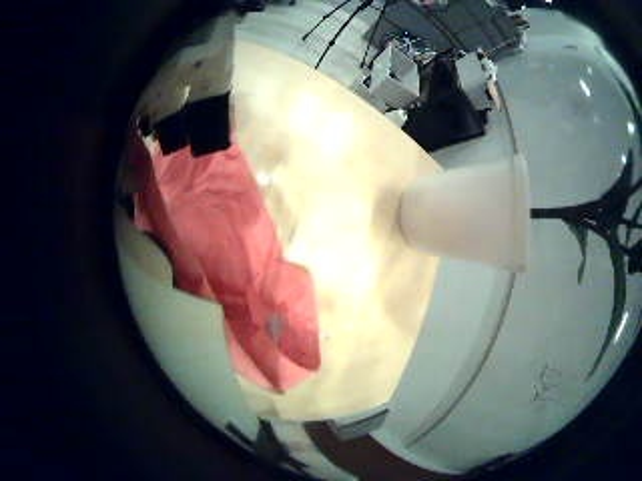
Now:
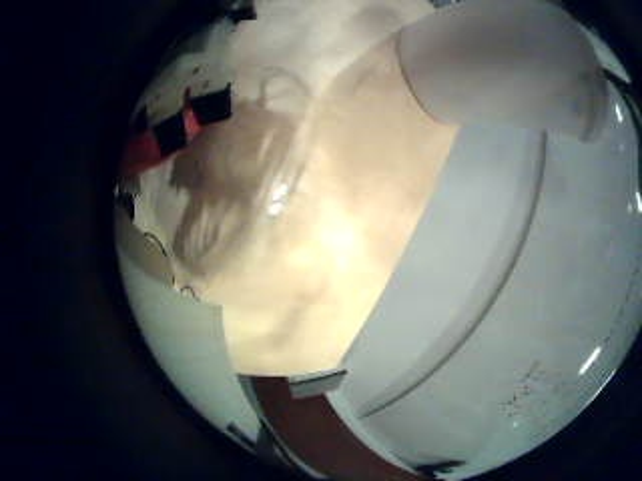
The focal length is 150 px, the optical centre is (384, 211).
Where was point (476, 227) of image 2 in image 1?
[475, 273]
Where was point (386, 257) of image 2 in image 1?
[413, 330]
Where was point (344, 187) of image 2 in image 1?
[390, 313]
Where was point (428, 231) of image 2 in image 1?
[437, 282]
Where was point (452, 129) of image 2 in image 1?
[439, 245]
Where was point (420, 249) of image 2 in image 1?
[433, 298]
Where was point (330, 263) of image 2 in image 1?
[387, 344]
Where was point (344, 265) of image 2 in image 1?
[393, 342]
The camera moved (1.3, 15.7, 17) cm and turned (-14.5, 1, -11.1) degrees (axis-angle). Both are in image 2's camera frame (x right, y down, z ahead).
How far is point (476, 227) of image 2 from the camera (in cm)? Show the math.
Match in image 1: (475, 273)
Lens distortion: too large to triangulate
Estimated depth ≈ 57.3 cm
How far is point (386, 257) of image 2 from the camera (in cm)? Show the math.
Match in image 1: (413, 330)
Lens distortion: too large to triangulate
Estimated depth ≈ 21.6 cm
